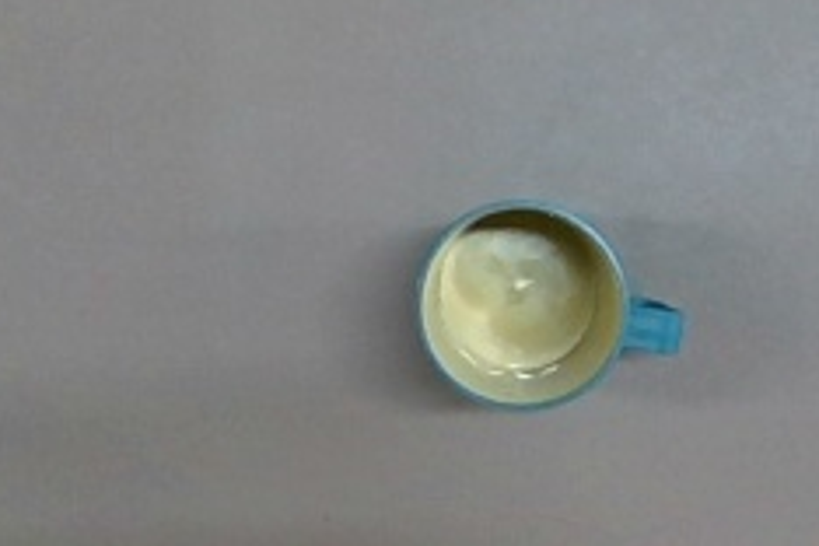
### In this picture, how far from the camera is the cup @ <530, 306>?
Approximately 61.8 centimetres.

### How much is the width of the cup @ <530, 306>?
9.9 centimetres, roughly.

